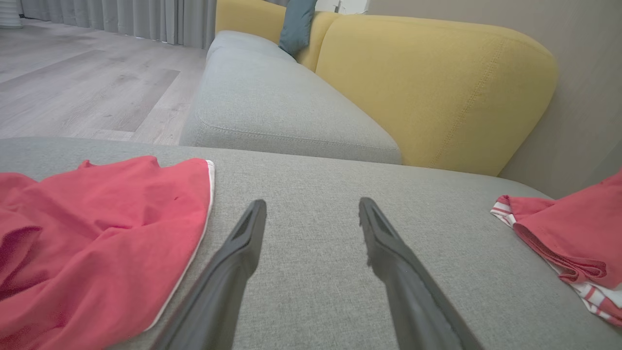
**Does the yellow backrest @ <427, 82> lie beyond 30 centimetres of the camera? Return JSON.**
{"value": true}

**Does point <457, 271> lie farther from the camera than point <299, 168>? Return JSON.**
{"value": false}

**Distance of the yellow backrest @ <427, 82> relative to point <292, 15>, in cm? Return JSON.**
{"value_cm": 142.5}

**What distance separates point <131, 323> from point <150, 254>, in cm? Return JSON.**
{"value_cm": 3.9}

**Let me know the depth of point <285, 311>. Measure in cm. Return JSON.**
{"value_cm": 15.8}

